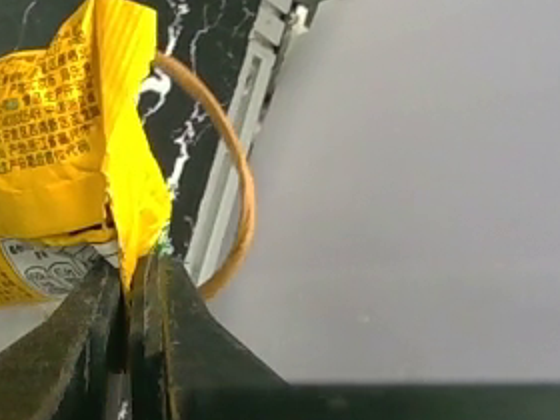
the spot at <289, 163> / the spot at <269, 297> distance (inches): 4.1
farther from camera (the spot at <7, 169> vs the spot at <271, 143>): spot at <271, 143>
the spot at <251, 313> depth from viewpoint (inches): 20.4
real distance the spot at <271, 143> to the spot at <409, 159> (inches): 5.5
the spot at <289, 163> vs the spot at <409, 159> nearer camera: spot at <409, 159>
the spot at <269, 297> z-depth (inches): 20.2
the spot at <257, 183> distance to camera (inches): 22.9
